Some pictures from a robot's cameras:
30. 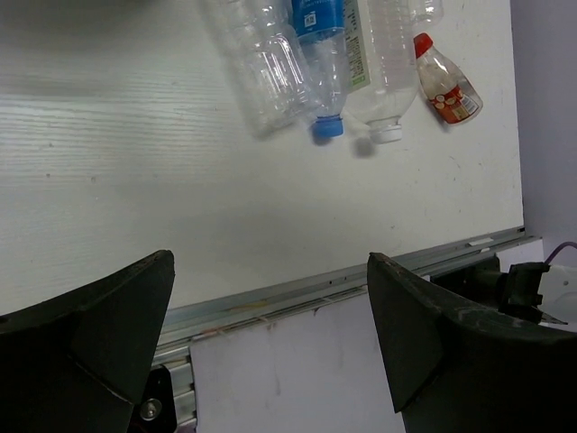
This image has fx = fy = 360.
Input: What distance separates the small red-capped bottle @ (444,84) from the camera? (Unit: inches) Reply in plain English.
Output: 20.5 inches from the camera.
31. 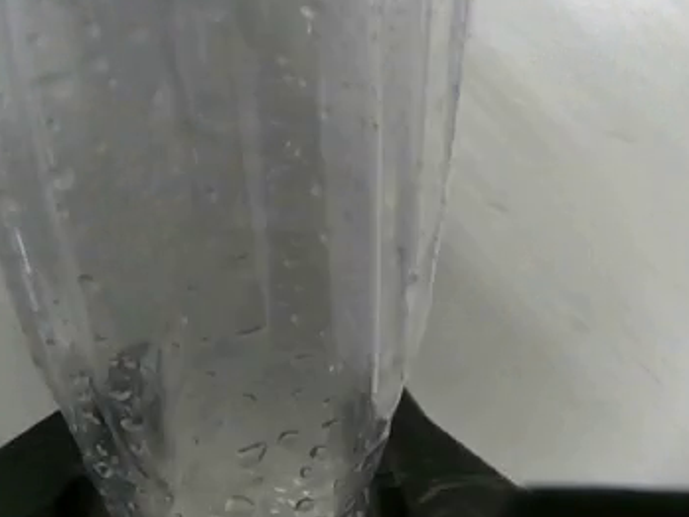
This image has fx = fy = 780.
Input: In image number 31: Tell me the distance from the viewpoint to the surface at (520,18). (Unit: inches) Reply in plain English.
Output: Around 5.4 inches.
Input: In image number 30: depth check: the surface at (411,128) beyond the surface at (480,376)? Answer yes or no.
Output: Yes
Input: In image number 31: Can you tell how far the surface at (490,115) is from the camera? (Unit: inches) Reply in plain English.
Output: The surface at (490,115) sits about 5.7 inches away.
